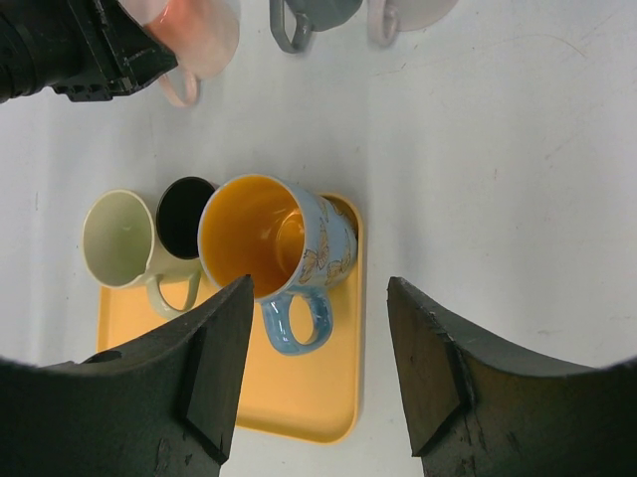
left/right distance from the fingertips to the black mug at (x=317, y=15)
left 0.4 cm
left/right distance from the fingertips to the yellow plastic tray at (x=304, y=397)
left 1.6 cm
Question for the scene: gripper goes 20 cm ahead in its facing direction — is the black mug at (x=317, y=15) still beyond it?
[a] Yes
[b] No
[a] Yes
How far must I push the gripper forward so the fingertips line up with the yellow plastic tray?
[a] 24.9 cm
[b] 6.4 cm
[c] 3.2 cm
[d] 12.6 cm
[c] 3.2 cm
